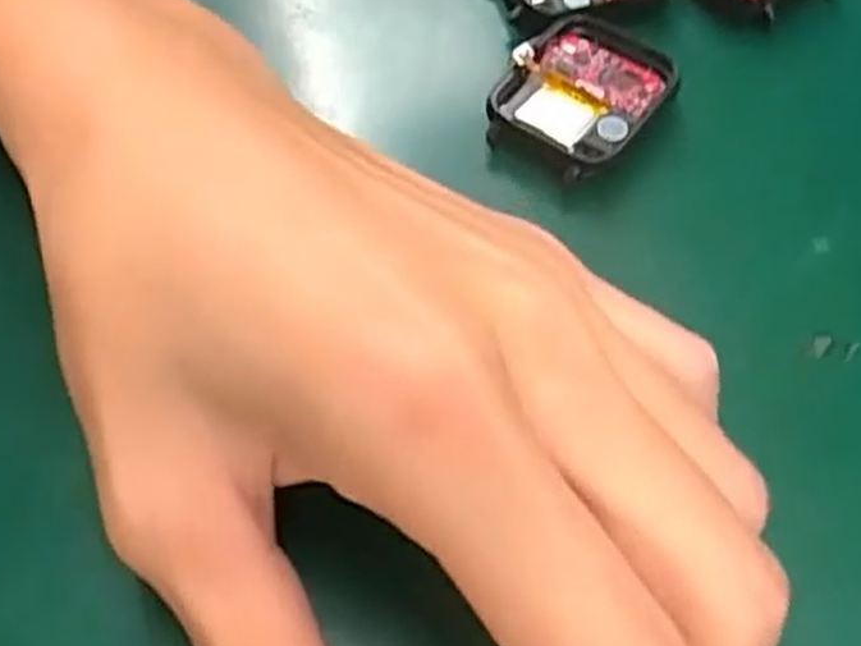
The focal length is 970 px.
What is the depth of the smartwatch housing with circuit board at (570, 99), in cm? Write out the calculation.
Endpoints: (510, 53), (648, 125)
Physical size ≈ 3.9 cm
Size in the image = √((648 − 510)² + (125 − 53)²) = 156 px
Distance = focal length × physical size / size in the image = 970 × 3.9 / 156 = 24.2 cm
